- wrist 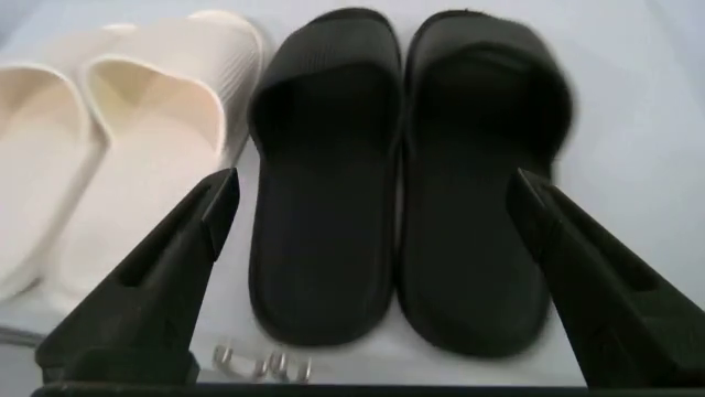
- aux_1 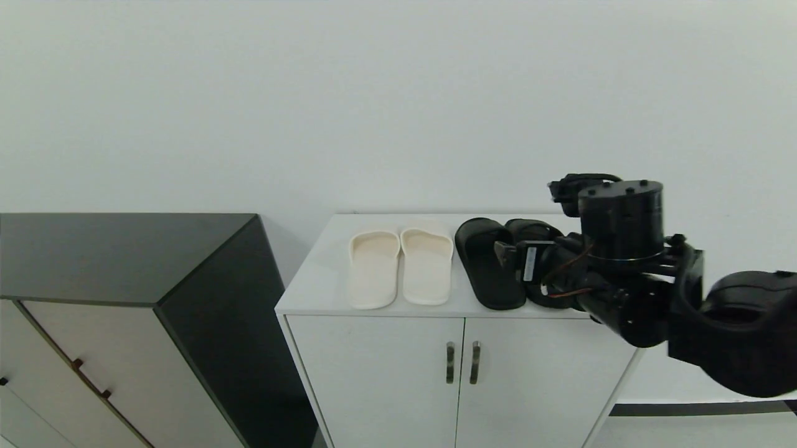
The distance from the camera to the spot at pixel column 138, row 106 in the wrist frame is 31.6 centimeters.
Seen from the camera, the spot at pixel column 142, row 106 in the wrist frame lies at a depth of 31.6 centimeters.
